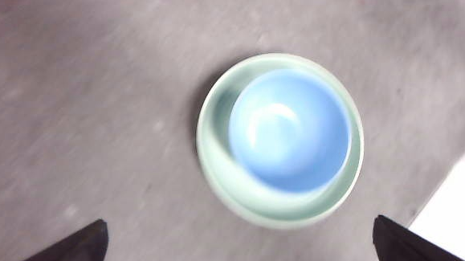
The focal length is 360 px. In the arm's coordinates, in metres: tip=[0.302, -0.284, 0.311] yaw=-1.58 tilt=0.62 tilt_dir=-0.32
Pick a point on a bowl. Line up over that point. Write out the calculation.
Bowl: at (288, 130)
Spot straight below the gripper: (188, 227)
Gap right in the picture ≈ 0.117 m
Gap up in the picture ≈ 0.113 m
Picture right, in the arm's axes = (cos(yaw), sin(yaw)) = (cos(-1.58), sin(-1.58)) = (-0.009, -1.000)
Picture up, in the arm's axes = (-sin(yaw), cos(yaw)) = (1.000, -0.009)
Move = gap right * picture right + gap up * picture up = 0.117 * (-0.009, -1.000) + 0.113 * (1.000, -0.009) = (0.112, -0.118) m
Goal = tip + move = (0.302, -0.284) + (0.112, -0.118) = (0.414, -0.402) m
Distance to move = sqrt(0.112^2 + (-0.118)^2) = 0.163 m
Lined up before moving (within 0.02 m)? 0.163 >= 0.02, so no
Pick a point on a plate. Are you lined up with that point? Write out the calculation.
Plate: at (217, 116)
Spot straight below the gripper: (188, 227)
Gap right in the picture ≈ 0.028 m
Gap up in the picture ≈ 0.124 m
Picture right, in the arm's axes = (cos(yaw), sin(yaw)) = (cos(-1.58), sin(-1.58)) = (-0.009, -1.000)
Picture up, in the arm's axes = (-sin(yaw), cos(yaw)) = (1.000, -0.009)
Move = gap right * picture right + gap up * picture up = 0.028 * (-0.009, -1.000) + 0.124 * (1.000, -0.009) = (0.124, -0.029) m
Goal = tip + move = (0.302, -0.284) + (0.124, -0.029) = (0.426, -0.313) m
Distance to move = sqrt(0.124^2 + (-0.029)^2) = 0.127 m
Lined up (within 0.02 m)? 0.127 >= 0.02, so no
